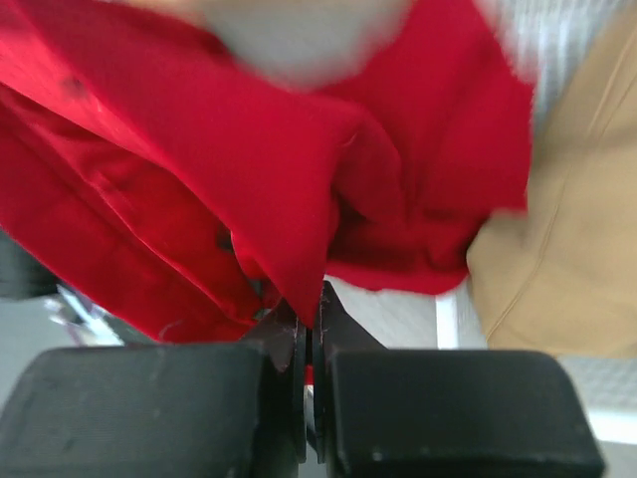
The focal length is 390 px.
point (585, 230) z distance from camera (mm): 218
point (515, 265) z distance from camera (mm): 231
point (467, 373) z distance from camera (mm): 33
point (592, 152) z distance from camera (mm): 227
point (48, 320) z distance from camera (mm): 506
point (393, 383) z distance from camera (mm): 32
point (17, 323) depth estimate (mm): 523
